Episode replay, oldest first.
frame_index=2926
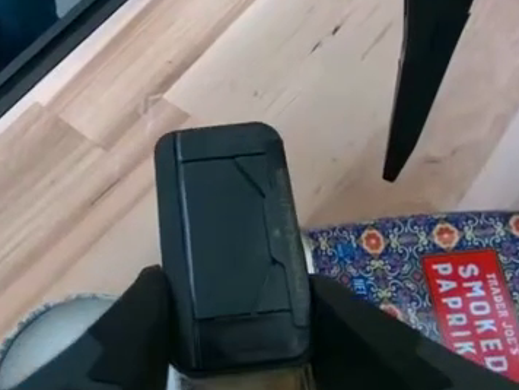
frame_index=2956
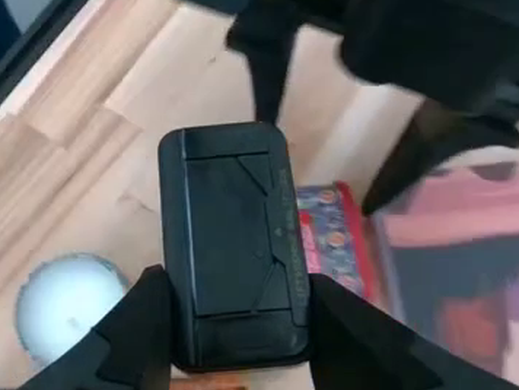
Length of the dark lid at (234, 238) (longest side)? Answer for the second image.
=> roughly 56 millimetres
